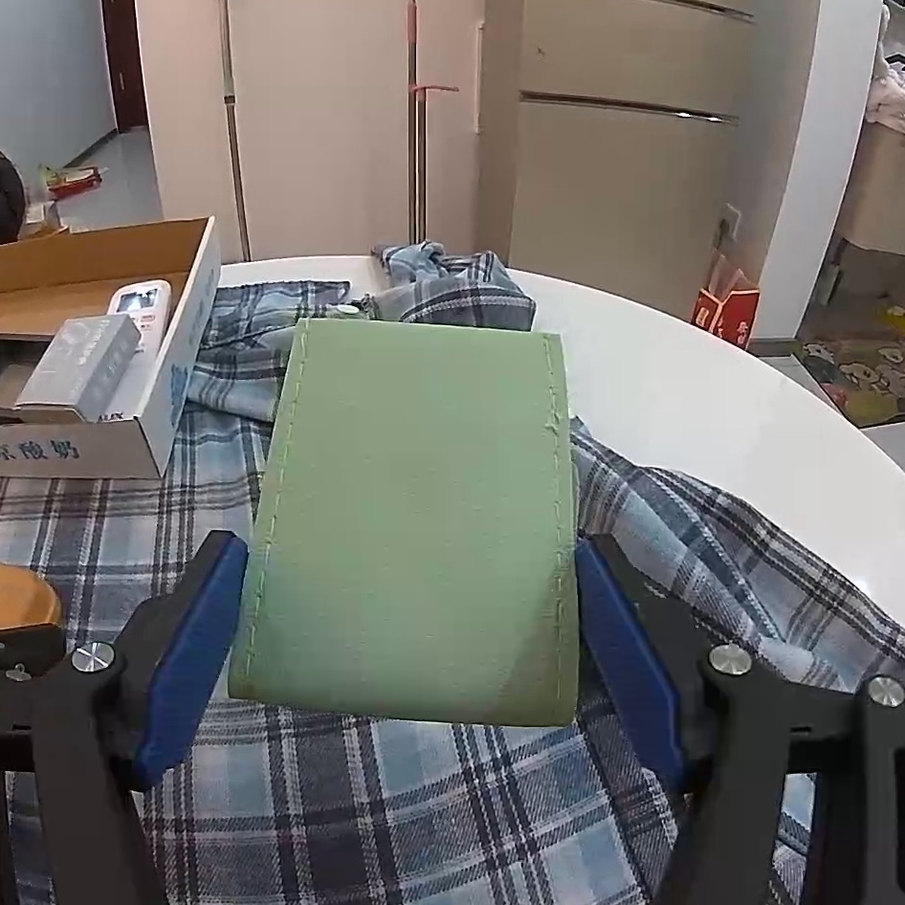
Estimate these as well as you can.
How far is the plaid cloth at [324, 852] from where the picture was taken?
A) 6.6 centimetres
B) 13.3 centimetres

B)

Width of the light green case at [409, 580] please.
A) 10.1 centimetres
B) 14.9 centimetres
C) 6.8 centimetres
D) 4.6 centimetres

C)

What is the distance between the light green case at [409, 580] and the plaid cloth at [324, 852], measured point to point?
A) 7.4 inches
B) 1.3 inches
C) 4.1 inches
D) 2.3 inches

C)

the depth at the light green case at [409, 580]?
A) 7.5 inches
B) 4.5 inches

B)

